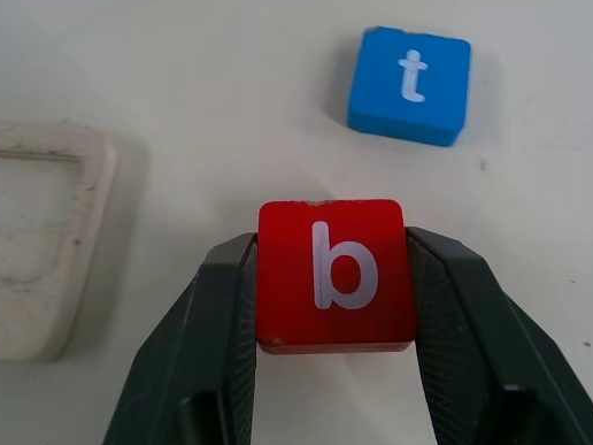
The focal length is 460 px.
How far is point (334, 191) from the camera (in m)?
0.127
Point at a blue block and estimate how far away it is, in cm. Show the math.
Position in the image: (410, 82)
Edge pixels: (354, 76), (467, 95)
Size in pixels = sqrt((467 - 354)**2 + (95 - 76)**2) = 115 px
Physical size ~ 3.2 cm
Depth = focal length * physical size / size in pixels = 460 * 3.2 / 115 = 12.8 cm
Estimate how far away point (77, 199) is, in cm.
12.7
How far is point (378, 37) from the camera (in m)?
0.135
